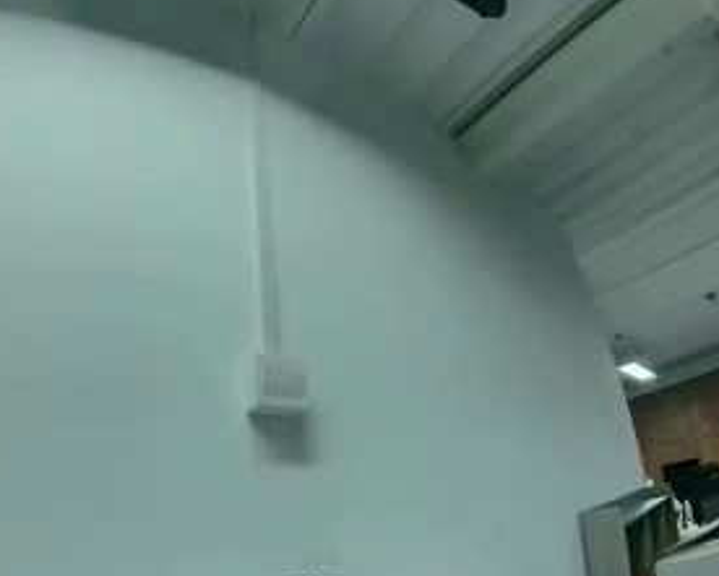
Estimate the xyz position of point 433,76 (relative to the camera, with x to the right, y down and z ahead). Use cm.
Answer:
(28.5, -80.3, 148.5)

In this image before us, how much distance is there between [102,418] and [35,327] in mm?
150

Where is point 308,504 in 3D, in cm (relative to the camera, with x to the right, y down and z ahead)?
(-7.0, 31.4, 51.0)

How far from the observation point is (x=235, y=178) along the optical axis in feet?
2.477

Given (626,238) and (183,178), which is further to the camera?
(626,238)

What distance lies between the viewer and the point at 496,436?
2.913 feet

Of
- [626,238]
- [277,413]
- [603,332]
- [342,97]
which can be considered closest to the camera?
[277,413]

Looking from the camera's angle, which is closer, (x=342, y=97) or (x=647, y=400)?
(x=342, y=97)

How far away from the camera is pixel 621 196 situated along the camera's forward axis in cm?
216.4

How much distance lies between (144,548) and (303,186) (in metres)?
0.751

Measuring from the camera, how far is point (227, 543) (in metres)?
0.410

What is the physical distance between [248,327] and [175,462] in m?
0.243

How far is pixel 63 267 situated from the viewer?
1.519 ft

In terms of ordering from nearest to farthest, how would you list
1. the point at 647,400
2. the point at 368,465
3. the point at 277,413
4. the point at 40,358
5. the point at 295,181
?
the point at 40,358 → the point at 277,413 → the point at 368,465 → the point at 295,181 → the point at 647,400

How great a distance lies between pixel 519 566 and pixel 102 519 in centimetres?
87.4

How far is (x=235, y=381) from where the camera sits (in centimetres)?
54.1

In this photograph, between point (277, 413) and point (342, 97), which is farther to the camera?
point (342, 97)

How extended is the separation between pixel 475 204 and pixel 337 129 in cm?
61.1

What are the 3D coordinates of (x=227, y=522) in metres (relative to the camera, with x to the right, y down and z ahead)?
(-0.169, 0.299, 0.425)

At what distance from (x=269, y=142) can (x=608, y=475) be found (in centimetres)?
157.4

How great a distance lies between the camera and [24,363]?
371 millimetres

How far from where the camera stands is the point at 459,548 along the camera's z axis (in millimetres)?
648

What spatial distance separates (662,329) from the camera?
3.787 metres
